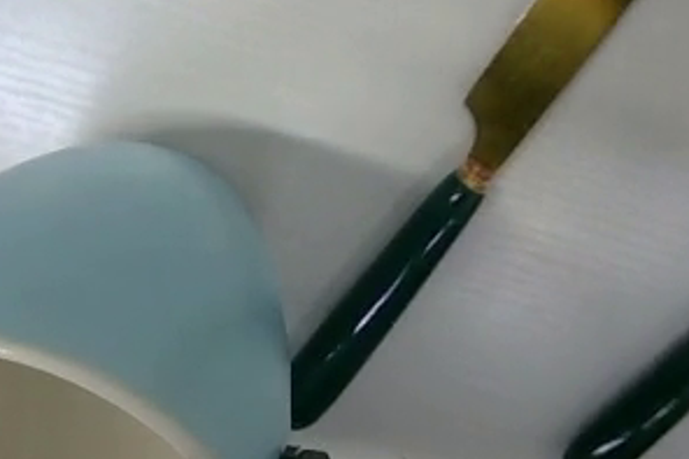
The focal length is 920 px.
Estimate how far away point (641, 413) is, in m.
0.224
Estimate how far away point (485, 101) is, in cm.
19.5
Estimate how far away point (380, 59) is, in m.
0.195
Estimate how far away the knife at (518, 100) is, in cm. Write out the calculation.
True size ≈ 1.5 cm
Edges: (482, 73), (540, 116)
Size in the image = √((540 - 482)² + (116 - 73)²) = 72 px
Distance from the camera = focal length · true size / size in the image = 920 · 1.5 / 72 = 19.2 cm
